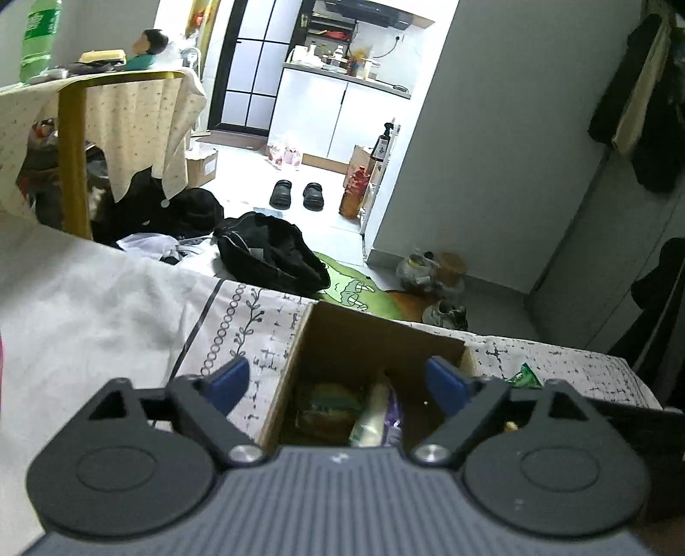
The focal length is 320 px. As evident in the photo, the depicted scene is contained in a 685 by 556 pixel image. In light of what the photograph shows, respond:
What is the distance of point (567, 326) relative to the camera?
46.28 inches

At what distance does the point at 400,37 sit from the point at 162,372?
2.912m

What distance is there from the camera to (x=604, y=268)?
100.9 centimetres

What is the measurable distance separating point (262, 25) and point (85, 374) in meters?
3.006

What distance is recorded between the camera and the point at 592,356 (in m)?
0.468

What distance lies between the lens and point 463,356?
27.6cm

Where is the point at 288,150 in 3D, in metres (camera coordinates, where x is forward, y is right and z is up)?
(2.090, -0.359, 0.952)

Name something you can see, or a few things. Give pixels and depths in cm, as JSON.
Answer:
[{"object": "green-banded cake packet", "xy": [330, 404], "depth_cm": 27.6}, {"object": "open cardboard box", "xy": [326, 338], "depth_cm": 29.7}, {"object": "patterned cloth", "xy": [240, 317], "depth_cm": 36.5}]

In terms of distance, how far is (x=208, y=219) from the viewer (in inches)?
47.45

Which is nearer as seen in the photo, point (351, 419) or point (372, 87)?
point (351, 419)

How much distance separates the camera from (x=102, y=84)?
0.316 meters

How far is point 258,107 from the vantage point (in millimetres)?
2511

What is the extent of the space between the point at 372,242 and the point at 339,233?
0.242 meters

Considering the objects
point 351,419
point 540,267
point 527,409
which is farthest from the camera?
point 540,267

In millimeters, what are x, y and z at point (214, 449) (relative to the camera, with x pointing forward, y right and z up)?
(61, -28, -37)

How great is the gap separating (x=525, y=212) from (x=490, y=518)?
150.6 centimetres

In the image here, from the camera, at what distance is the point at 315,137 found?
2.235m
